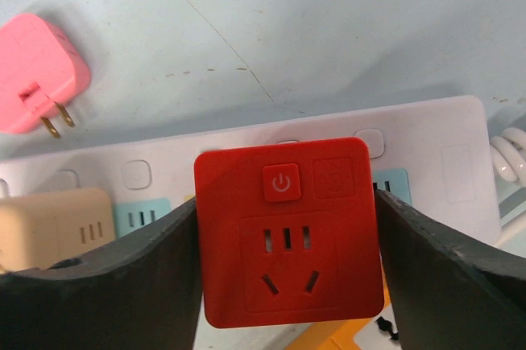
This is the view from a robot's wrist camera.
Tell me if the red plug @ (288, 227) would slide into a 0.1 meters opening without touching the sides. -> yes
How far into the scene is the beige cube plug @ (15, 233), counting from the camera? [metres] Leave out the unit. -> 0.129
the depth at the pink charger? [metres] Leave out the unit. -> 0.207
